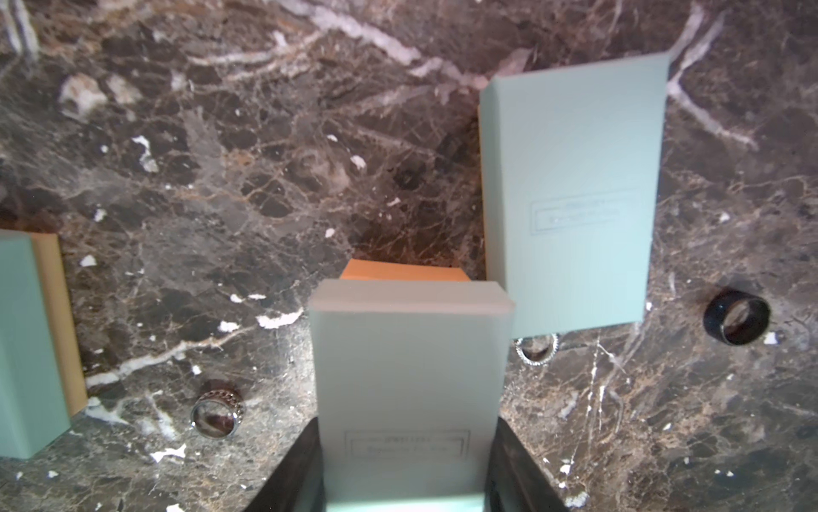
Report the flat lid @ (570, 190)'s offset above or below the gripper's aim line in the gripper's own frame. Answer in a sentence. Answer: In the gripper frame, the vertical correction needed to align with the flat lid @ (570, 190) is 0.067 m up.
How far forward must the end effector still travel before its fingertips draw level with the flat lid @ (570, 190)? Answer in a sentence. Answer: Ignoring sideways offset, the flat lid @ (570, 190) is ahead of the fingertips along the approach axis by 0.027 m.
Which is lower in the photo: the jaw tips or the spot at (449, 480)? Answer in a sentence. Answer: The spot at (449, 480) is lower in the photo.
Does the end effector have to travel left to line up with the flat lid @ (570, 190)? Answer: no
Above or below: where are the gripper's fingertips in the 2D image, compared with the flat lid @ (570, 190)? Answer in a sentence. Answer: In the 2D image, the gripper's fingertips are below the flat lid @ (570, 190).
